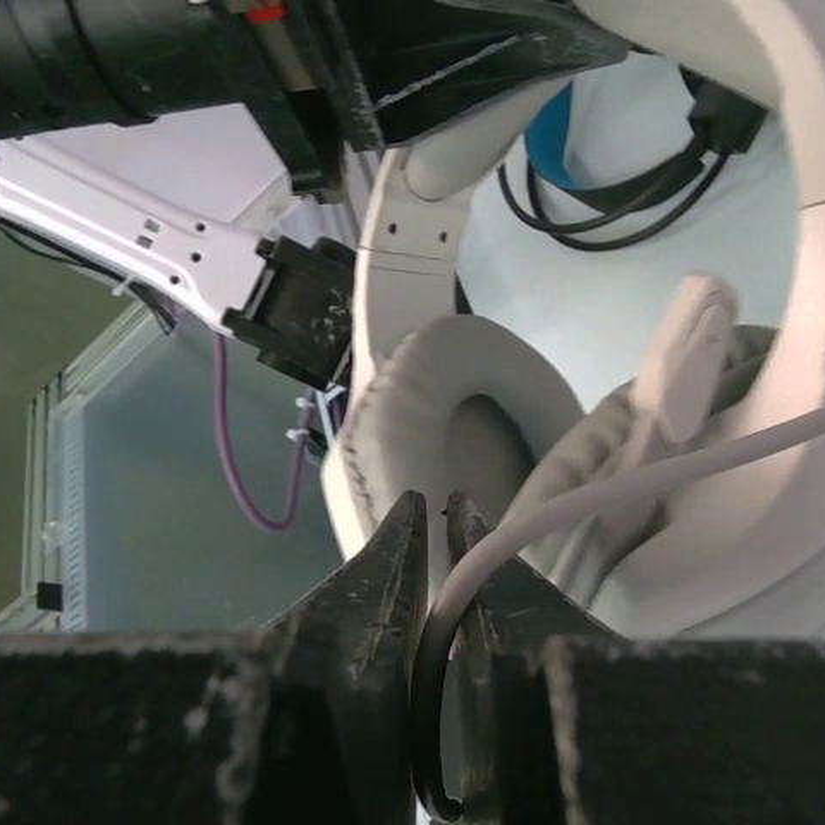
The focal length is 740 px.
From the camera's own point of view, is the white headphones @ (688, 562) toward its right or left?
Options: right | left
right

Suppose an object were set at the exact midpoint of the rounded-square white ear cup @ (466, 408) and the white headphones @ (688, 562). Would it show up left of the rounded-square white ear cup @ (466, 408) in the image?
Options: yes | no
no

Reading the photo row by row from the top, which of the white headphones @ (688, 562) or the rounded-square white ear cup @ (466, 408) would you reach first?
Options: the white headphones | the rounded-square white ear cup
the rounded-square white ear cup

